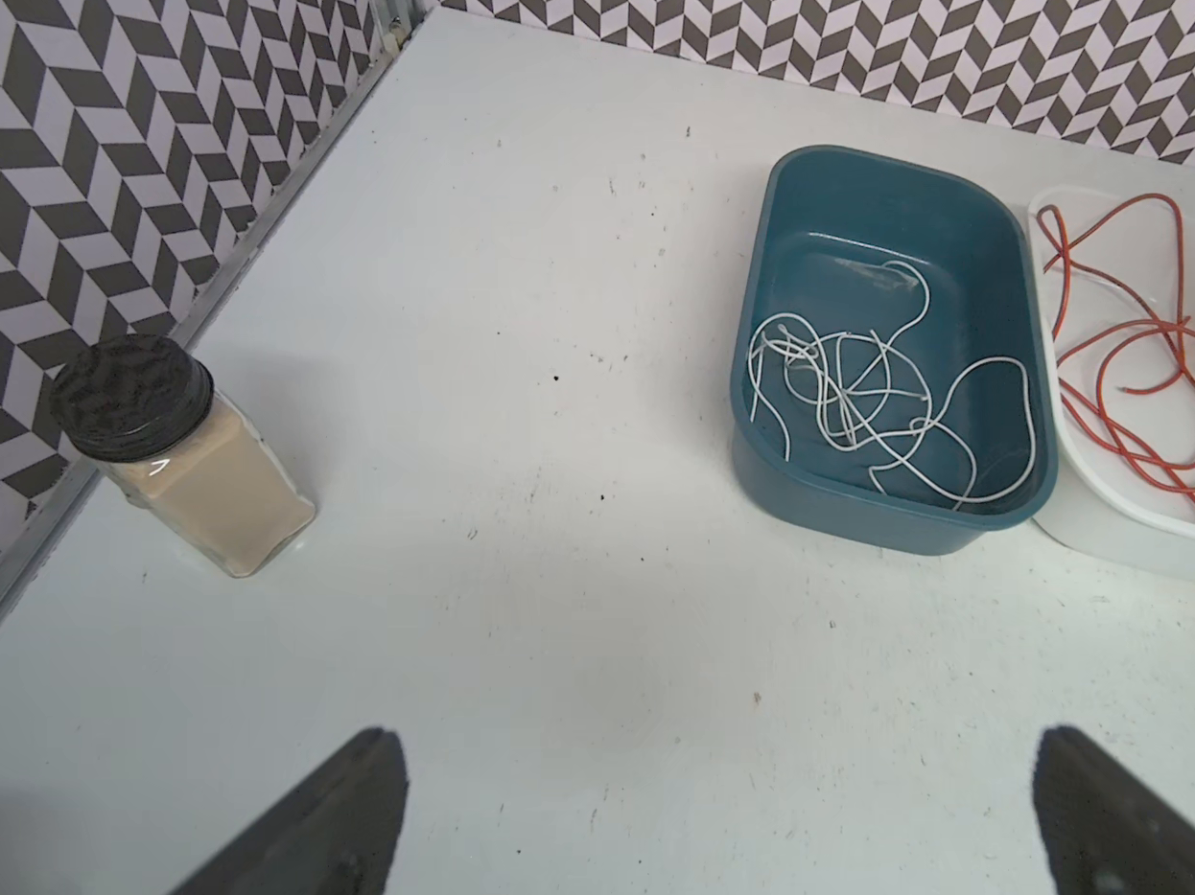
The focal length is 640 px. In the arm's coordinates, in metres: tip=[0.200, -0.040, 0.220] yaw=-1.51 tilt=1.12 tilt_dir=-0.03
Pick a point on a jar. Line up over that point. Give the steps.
Jar: at (190, 453)
Where the gripper would land: (584, 846)
Error right in the image ~ -0.169 m
Error up in the image ~ 0.117 m
Image right, in the arm's axes = (cos(yaw), sin(yaw)) = (cos(-1.51), sin(-1.51)) = (0.061, -0.998)
Image up, in the arm's axes = (-sin(yaw), cos(yaw)) = (0.998, 0.061)
Move = error right * image right + error up * image up = -0.169 * (0.061, -0.998) + 0.117 * (0.998, 0.061) = (0.106, 0.176) m
New position = tip + move = (0.200, -0.040) + (0.106, 0.176) = (0.306, 0.136) m
Length of the move = sqrt(0.106**2 + 0.176**2) = 0.205 m
Already lined up (within 0.02 m)? 0.205 >= 0.02, so no
